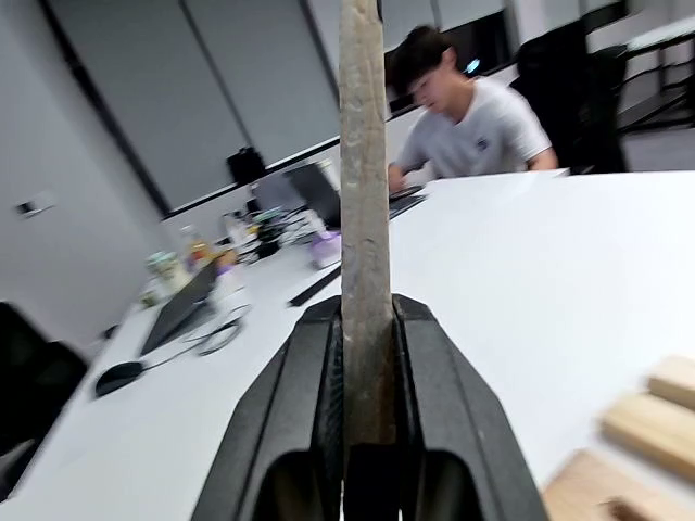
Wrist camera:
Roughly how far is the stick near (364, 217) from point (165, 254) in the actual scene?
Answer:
About 43.5 in
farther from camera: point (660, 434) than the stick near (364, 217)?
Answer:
Yep
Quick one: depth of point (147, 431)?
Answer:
About 18.6 in
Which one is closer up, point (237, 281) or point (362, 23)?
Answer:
Point (362, 23)
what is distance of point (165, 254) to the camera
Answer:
About 40.0 in
